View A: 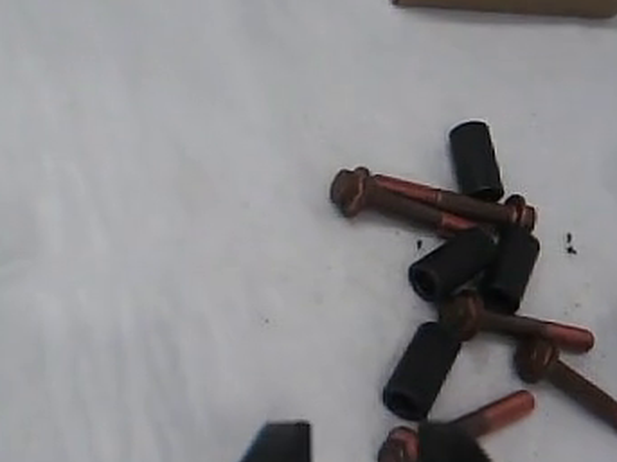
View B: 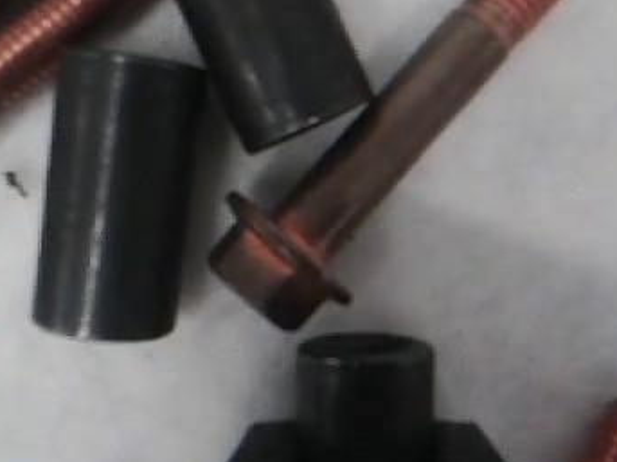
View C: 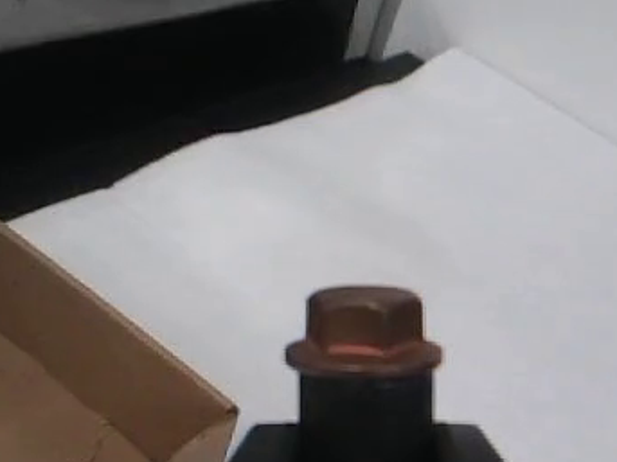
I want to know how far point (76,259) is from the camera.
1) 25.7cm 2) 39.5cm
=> 2)
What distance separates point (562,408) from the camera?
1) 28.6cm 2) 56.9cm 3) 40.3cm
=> 3)
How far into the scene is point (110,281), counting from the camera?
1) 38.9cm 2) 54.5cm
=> 1)
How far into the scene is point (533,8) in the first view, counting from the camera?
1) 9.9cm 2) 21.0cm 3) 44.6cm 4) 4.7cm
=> 3)
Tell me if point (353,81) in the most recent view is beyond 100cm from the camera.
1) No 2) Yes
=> 1)
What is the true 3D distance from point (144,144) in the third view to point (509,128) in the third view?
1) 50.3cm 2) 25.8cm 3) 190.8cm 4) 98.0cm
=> 2)
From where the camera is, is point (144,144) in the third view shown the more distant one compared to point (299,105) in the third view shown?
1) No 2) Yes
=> 1)
